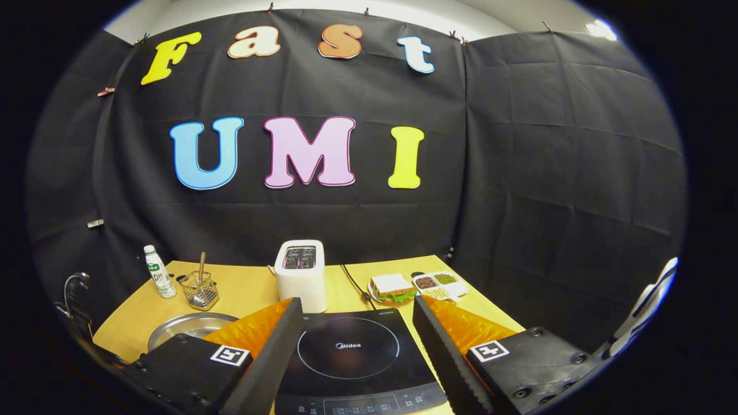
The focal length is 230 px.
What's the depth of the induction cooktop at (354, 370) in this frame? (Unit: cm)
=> 30.6
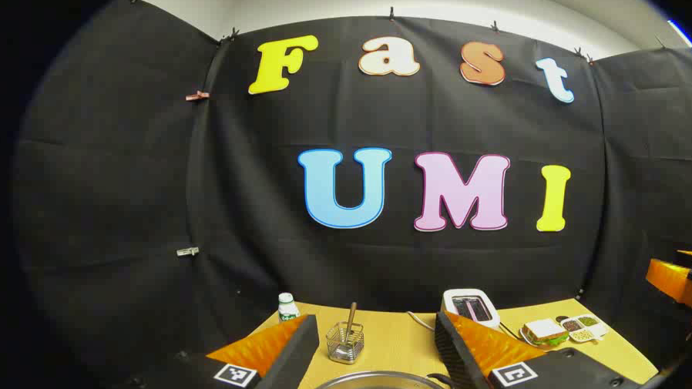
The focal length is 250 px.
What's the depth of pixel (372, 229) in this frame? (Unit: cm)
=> 86.0
